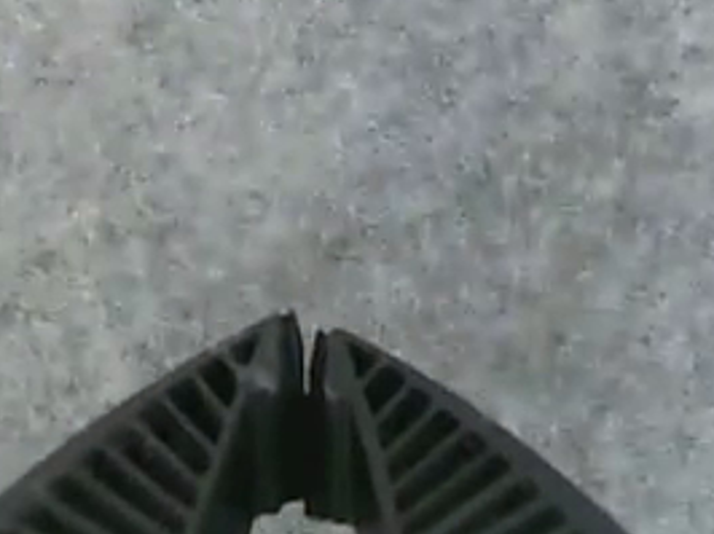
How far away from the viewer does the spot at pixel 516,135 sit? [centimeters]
18.7 centimeters

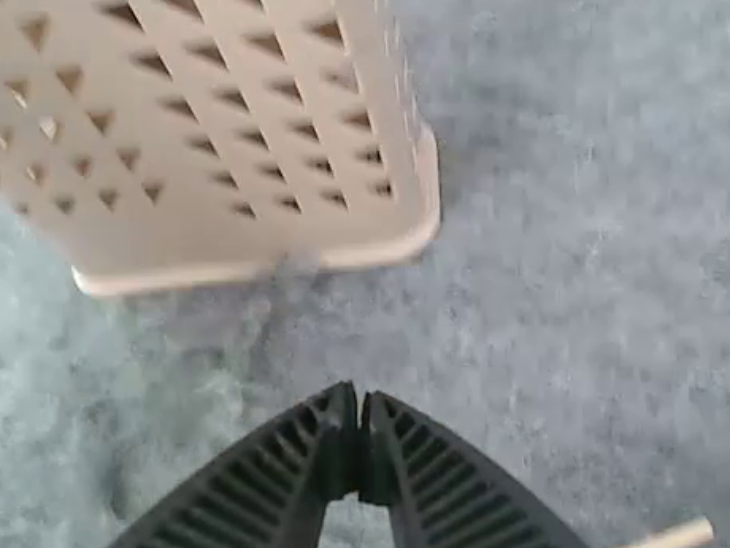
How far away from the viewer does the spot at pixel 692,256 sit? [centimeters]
21.6 centimeters

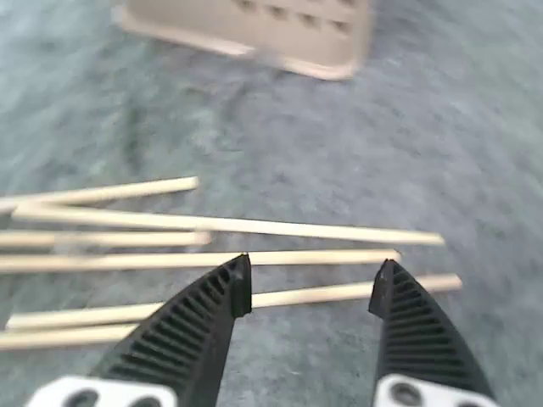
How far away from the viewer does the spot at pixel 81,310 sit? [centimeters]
16.4 centimeters

